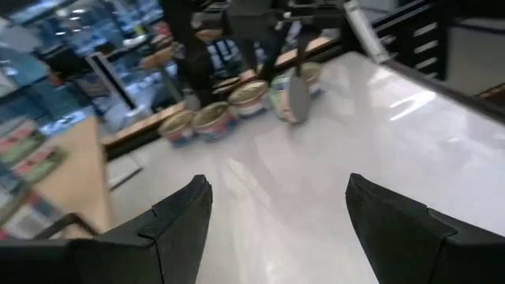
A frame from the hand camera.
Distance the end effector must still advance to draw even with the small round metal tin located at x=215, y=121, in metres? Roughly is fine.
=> 0.38 metres.
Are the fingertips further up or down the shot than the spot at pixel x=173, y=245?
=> Up.
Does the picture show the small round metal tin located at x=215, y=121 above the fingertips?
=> Yes.
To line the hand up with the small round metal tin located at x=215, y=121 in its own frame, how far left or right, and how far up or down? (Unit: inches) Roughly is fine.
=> Left by 3 inches and down by 3 inches.
